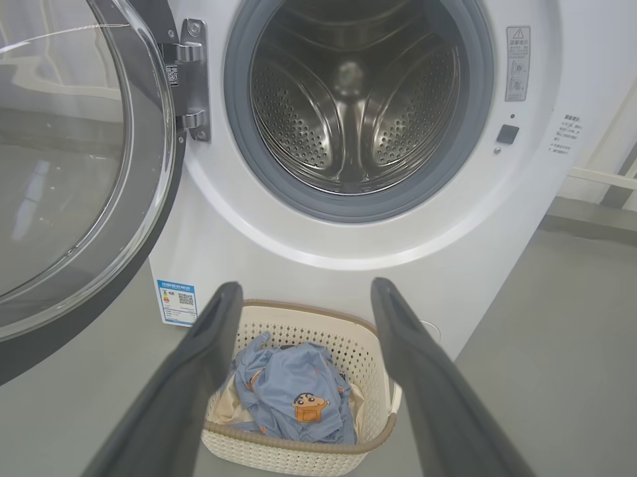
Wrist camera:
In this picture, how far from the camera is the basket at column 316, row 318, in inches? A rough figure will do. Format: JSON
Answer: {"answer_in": 22}
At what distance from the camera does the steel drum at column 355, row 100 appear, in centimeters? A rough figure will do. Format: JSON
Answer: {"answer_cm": 44}
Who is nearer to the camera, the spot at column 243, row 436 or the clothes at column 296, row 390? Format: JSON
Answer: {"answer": "spot at column 243, row 436"}
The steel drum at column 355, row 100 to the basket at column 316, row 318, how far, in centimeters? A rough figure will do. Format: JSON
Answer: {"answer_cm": 35}
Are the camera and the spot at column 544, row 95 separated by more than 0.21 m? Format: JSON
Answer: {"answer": true}
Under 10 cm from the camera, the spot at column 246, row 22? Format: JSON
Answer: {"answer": false}
